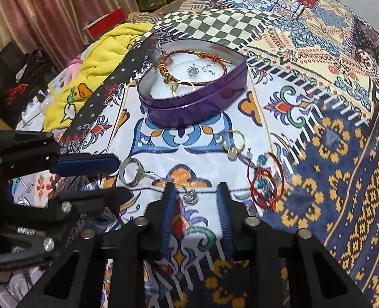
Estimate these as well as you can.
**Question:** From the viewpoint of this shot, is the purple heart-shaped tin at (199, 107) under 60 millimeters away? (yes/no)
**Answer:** No

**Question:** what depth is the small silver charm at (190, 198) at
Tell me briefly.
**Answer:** Around 124 millimeters.

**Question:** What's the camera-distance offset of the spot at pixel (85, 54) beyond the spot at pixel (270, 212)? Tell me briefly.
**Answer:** Just about 518 millimeters.

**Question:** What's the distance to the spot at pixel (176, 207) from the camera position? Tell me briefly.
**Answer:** Depth: 117 millimeters.

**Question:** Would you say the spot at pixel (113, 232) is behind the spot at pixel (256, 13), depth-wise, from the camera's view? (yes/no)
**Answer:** No

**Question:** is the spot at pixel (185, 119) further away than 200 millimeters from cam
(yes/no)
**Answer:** No

